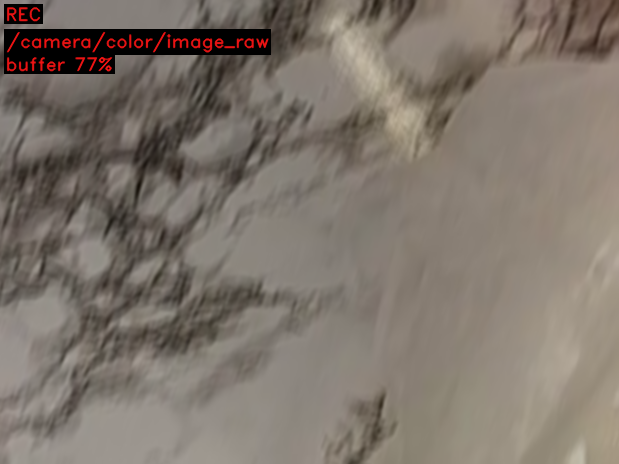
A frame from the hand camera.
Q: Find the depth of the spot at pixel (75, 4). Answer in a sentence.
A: I'd estimate 0.359 m.
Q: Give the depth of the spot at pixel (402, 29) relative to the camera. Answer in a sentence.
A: That's 0.327 m.
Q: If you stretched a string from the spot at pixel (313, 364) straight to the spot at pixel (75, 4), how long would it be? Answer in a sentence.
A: I'd say 0.231 m.
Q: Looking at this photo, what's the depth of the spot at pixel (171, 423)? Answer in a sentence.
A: I'd estimate 0.343 m.
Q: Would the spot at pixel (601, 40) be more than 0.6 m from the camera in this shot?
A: No
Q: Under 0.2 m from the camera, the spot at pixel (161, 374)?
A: No
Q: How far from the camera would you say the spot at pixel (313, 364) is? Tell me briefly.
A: Estimated at 0.331 m.
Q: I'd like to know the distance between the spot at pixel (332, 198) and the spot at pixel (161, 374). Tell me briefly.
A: approx 0.125 m
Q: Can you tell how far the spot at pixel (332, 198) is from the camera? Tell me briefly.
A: Looks like 0.331 m.
